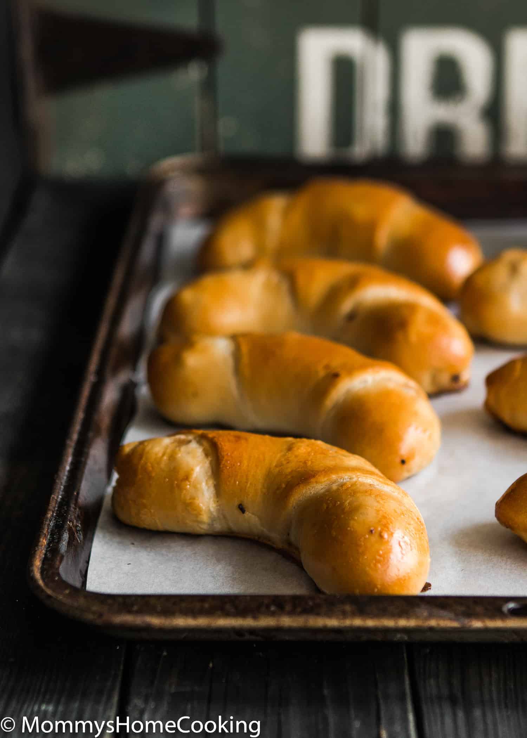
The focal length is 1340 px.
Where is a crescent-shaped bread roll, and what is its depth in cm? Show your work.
Location: (280, 505)
Endpoints: (116, 459), (427, 545)
Apparent span = sqrt((427 - 116)^2 + (545 - 459)^2) = 323 px
Actual span: about 12.0 cm
Distance = focal length * actual span / apparent span = 1340 * 12.0 / 323 = 49.8 cm
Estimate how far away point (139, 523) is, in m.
0.51
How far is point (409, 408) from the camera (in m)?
0.53
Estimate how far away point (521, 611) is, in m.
0.46
